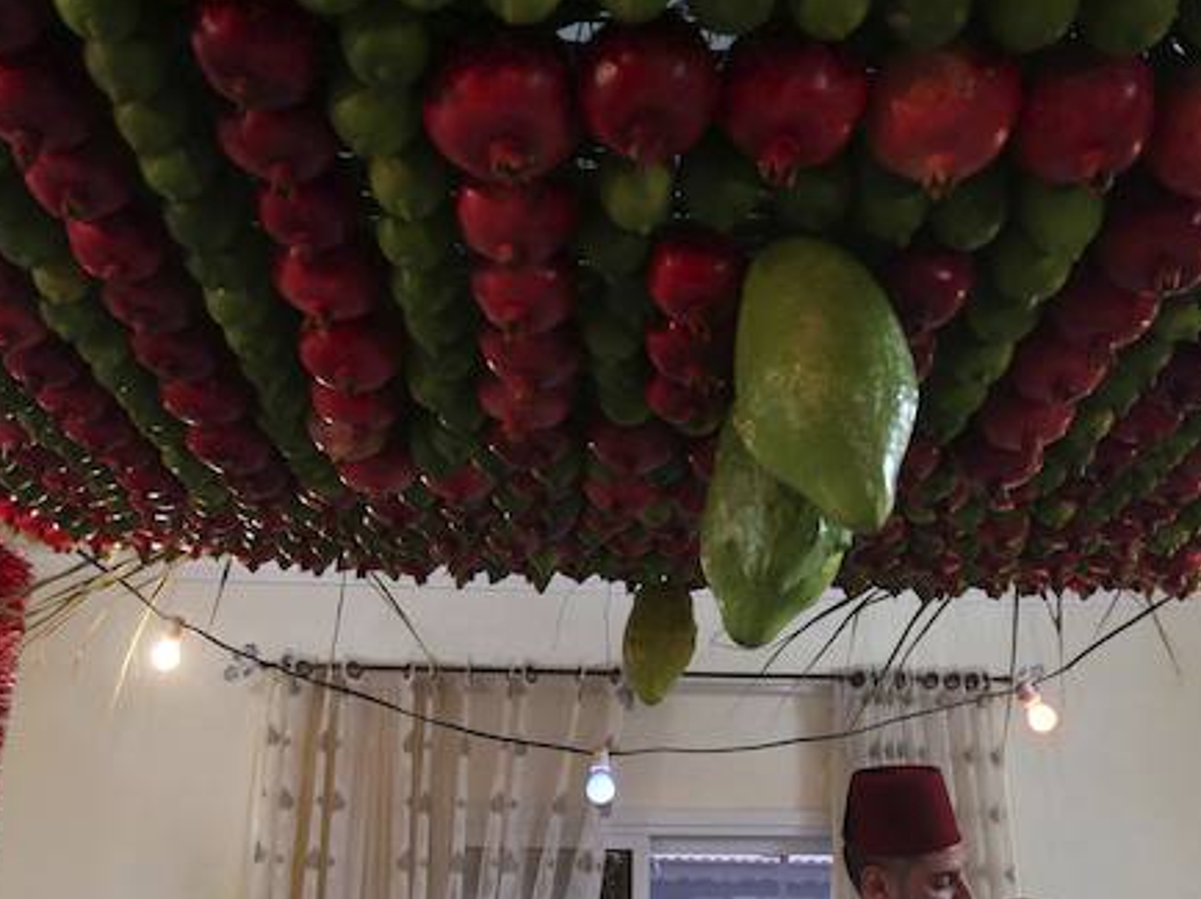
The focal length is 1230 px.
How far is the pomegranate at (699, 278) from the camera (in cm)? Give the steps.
Edges: (646, 278), (740, 278)
Real size ≈ 5.2 cm
Apparent size = 740 - 646 = 94 px
Distance = focal length · real size / apparent size = 1230 · 5.2 / 94 = 68.0 cm
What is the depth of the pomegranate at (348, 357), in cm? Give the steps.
Edges: (299, 356), (399, 356)
Real size ≈ 6.1 cm
Apparent size = 399 - 299 = 100 px
Distance = focal length · real size / apparent size = 1230 · 6.1 / 100 = 75.0 cm
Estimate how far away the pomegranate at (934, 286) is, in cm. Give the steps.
Edges: (884, 279), (973, 279)
Real size ≈ 4.9 cm
Apparent size = 973 - 884 = 89 px
Distance = focal length · real size / apparent size = 1230 · 4.9 / 89 = 67.7 cm
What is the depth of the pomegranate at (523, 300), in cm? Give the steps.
Edges: (472, 296), (574, 297)
Real size ≈ 5.7 cm
Apparent size = √((574 - 472)² + (297 - 296)²) = 102 px
Distance = focal length · real size / apparent size = 1230 · 5.7 / 102 = 68.7 cm
